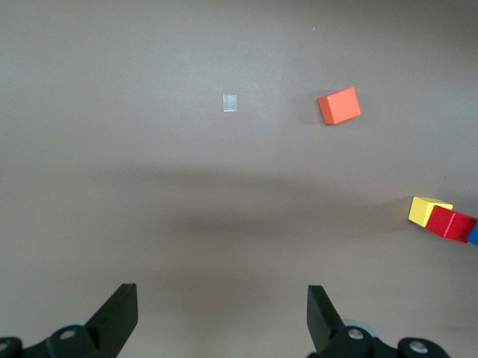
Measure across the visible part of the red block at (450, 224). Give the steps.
Real size ≈ 4.9 cm
Edge pixels: (446, 238), (456, 211)
Size in the image = sqrt((456 - 446)^2 + (238 - 211)^2) = 29 px
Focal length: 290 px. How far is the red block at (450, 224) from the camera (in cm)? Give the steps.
Distance = focal length * real size / size in the image = 290 * 4.9 / 29 = 49.0 cm
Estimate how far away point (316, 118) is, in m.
0.535
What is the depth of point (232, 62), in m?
0.505
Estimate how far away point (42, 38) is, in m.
0.477
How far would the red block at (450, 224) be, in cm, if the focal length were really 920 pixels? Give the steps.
Distance = focal length * real size / size in the image = 920 * 4.9 / 29 = 155.4 cm
